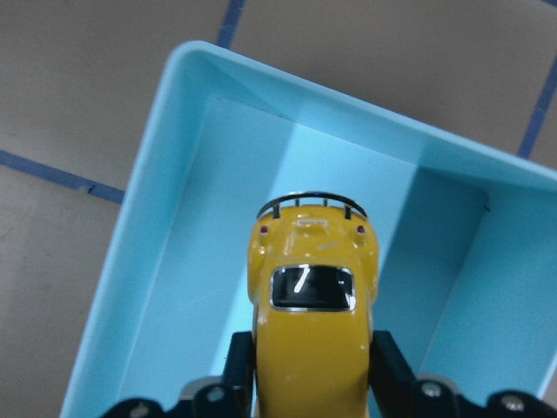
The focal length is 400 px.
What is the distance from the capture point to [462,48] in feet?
0.939

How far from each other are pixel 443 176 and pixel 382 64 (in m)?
0.092

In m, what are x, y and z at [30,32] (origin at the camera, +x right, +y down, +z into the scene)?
(-0.167, -0.118, 0.270)

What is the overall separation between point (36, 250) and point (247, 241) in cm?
15.2

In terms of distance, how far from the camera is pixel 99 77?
27.6 centimetres

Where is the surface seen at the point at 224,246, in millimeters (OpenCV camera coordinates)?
(-40, 27, 293)

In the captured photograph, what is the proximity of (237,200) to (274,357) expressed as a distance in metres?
0.170

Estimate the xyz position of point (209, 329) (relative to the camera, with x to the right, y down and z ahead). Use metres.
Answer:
(-0.053, 0.089, 0.300)

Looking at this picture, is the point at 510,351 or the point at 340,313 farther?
the point at 510,351

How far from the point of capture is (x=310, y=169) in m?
0.290

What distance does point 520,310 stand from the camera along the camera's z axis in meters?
0.244

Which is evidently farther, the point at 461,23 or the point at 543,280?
the point at 461,23

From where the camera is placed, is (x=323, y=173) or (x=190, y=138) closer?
(x=190, y=138)

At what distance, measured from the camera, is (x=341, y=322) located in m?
0.130

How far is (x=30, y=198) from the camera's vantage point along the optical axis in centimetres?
28.5

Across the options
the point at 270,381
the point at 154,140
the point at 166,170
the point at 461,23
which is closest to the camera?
the point at 270,381

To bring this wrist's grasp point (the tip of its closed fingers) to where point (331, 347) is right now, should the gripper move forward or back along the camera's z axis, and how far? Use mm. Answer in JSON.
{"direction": "back", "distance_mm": 31}

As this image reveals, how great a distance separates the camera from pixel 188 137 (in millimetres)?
256

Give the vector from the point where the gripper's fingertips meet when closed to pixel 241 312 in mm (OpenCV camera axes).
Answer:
(-41, 19, 140)

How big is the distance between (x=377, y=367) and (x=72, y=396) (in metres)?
0.156

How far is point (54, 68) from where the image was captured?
27.4 cm

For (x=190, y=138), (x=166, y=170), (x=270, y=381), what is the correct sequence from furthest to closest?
(x=190, y=138) → (x=166, y=170) → (x=270, y=381)

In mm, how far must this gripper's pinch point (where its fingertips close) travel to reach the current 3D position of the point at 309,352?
33

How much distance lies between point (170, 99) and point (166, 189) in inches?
2.74

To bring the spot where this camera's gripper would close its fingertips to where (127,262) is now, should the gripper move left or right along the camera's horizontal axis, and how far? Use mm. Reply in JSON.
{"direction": "left", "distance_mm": 94}

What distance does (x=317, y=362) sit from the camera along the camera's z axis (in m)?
0.129

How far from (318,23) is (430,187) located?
14.1cm
